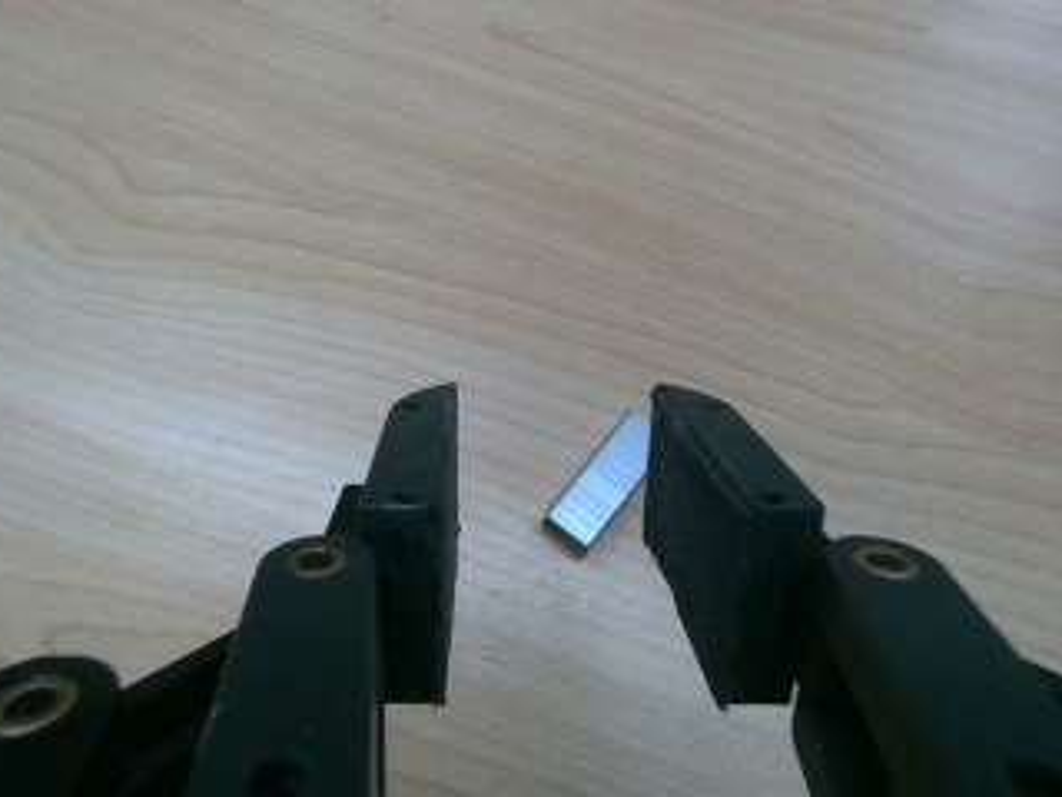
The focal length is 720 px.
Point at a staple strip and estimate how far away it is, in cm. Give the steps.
Pixel: (599, 483)
Edges: (588, 463), (630, 495)
Span in pixels = sqrt((630 - 588)^2 + (495 - 463)^2) = 53 px
True span: about 1.2 cm
Distance = focal length * true span / span in pixels = 720 * 1.2 / 53 = 16.3 cm
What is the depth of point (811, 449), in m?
0.183
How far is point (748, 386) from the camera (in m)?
0.190
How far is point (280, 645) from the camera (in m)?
0.059
